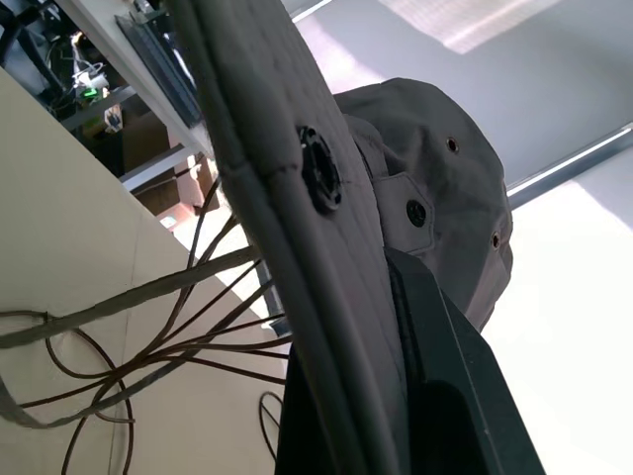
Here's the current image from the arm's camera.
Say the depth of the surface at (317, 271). 0.054 m
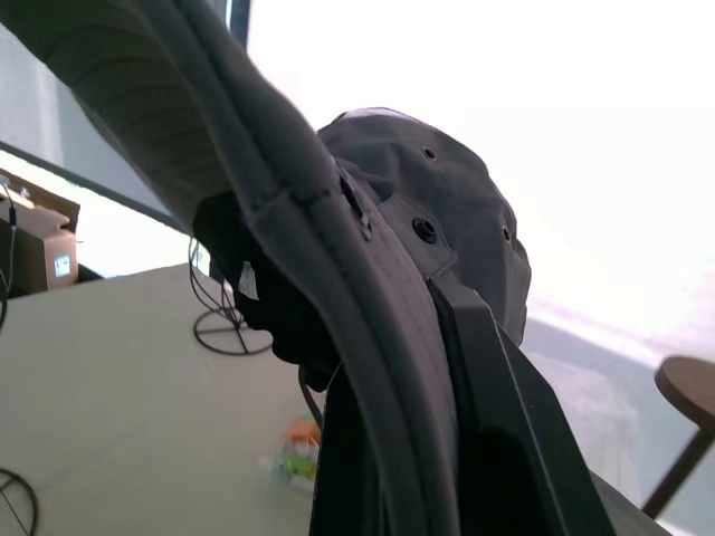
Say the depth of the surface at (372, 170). 0.121 m
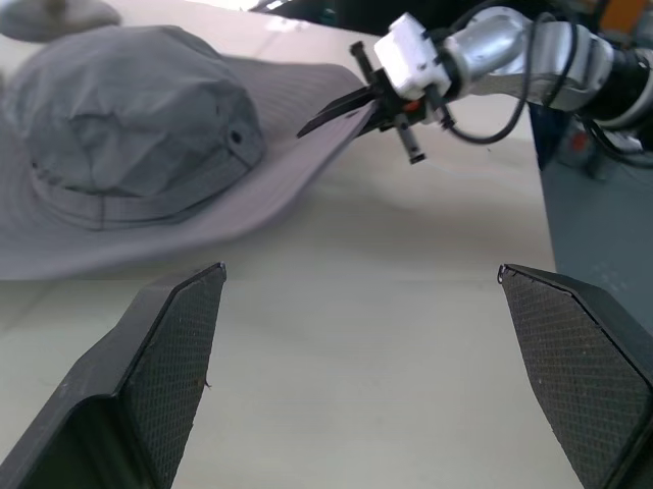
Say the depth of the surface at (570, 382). 0.074 m
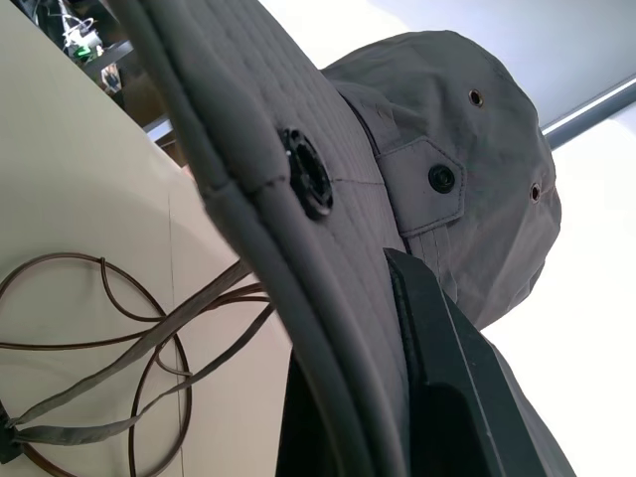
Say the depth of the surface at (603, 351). 0.713 m
